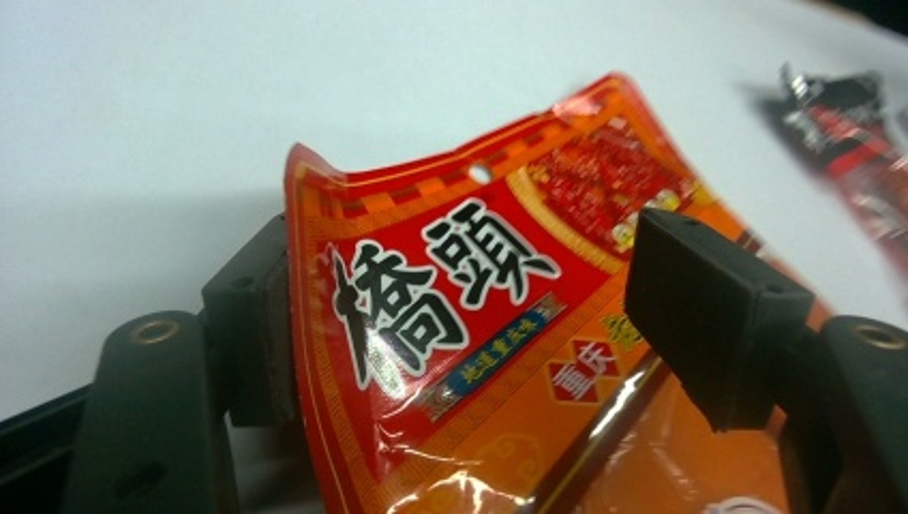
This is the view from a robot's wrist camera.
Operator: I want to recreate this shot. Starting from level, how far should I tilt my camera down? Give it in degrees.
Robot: 52 degrees
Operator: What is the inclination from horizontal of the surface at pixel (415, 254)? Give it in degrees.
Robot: 5 degrees
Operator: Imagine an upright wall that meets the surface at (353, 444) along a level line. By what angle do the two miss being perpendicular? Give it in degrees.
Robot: 26 degrees
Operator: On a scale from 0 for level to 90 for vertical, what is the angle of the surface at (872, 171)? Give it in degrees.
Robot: 25 degrees
